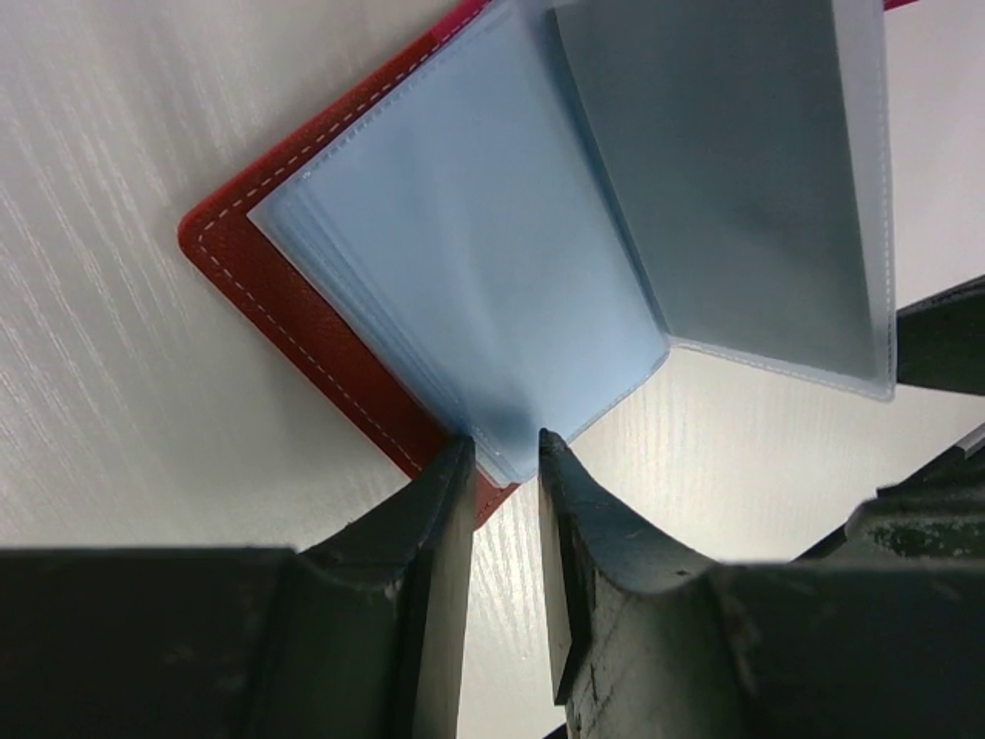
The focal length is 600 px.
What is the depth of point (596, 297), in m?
0.148
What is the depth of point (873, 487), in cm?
29.8
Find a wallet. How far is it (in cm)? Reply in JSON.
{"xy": [570, 191], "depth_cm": 13.4}
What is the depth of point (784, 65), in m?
0.090
